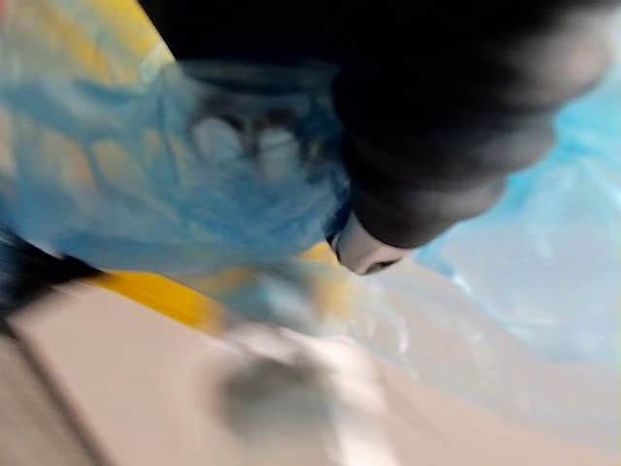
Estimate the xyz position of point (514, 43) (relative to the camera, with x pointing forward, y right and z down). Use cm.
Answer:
(3.4, 2.3, -2.3)

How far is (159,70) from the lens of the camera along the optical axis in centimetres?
10.4

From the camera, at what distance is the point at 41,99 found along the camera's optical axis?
0.410ft

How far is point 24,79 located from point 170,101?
79mm

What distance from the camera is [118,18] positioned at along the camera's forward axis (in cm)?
11.3

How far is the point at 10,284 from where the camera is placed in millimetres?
190

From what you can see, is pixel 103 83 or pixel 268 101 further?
pixel 103 83

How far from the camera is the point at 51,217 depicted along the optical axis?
0.144 meters

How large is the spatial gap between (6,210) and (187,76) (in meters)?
0.133

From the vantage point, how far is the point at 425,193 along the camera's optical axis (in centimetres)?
5.8

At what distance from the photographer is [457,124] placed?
0.045 metres

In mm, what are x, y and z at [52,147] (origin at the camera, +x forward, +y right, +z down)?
(130, -118, -42)

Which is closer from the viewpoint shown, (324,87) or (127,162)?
(324,87)

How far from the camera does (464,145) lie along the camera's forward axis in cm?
4.7

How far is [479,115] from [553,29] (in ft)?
0.040

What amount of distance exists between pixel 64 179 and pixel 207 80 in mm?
98

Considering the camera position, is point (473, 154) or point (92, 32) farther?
point (92, 32)
